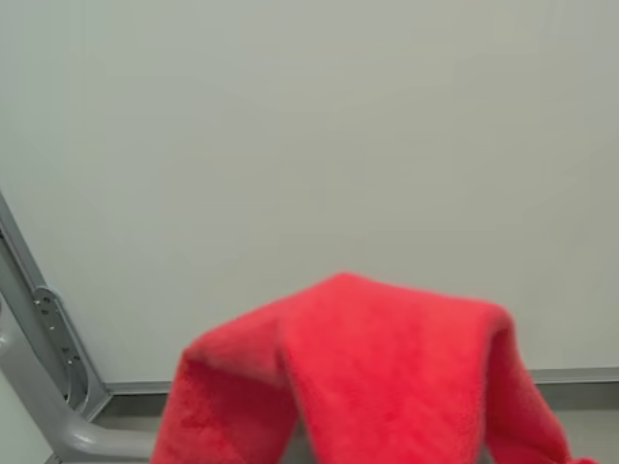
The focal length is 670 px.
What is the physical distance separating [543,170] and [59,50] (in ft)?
1.669

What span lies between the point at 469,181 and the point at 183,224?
0.329 meters

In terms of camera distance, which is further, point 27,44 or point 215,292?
point 215,292

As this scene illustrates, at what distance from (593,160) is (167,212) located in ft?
1.518

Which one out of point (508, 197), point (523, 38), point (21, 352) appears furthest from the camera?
point (21, 352)

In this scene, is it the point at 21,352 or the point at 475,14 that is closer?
the point at 475,14

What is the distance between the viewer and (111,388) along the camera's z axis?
3.092 feet

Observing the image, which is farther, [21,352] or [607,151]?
[21,352]

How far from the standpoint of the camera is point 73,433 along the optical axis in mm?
800

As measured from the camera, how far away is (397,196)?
0.690 metres

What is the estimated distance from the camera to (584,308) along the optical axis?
2.255 ft

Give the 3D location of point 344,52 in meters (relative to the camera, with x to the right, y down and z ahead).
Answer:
(0.035, -0.169, 0.636)

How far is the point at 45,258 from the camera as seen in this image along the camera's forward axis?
862mm

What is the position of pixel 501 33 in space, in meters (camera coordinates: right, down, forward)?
(0.173, -0.177, 0.589)

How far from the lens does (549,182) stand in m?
0.638

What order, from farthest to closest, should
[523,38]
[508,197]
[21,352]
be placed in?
1. [21,352]
2. [508,197]
3. [523,38]

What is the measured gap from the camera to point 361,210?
70.8 cm

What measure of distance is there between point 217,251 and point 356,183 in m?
0.193

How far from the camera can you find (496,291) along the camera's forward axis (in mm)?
704

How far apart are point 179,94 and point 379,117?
0.684ft

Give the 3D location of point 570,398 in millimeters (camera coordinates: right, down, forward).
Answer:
(326, 207, 791)

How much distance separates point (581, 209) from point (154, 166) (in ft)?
1.498

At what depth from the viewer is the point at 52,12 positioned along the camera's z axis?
698mm
